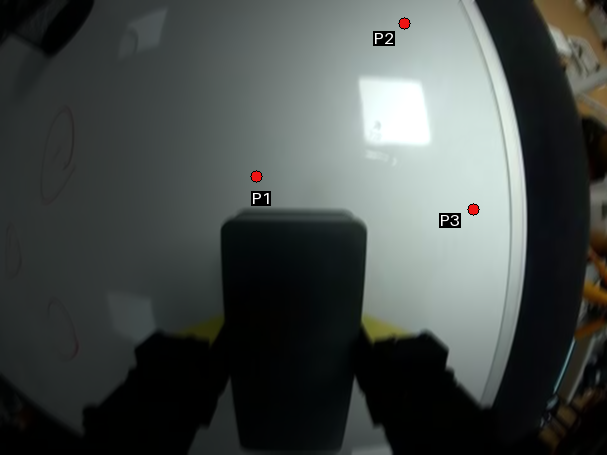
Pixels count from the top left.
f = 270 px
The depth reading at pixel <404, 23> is 129 millimeters.
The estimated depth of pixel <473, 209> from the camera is 136 millimeters.
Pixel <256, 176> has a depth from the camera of 137 millimeters.
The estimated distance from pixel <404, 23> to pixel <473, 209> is 128 millimeters.
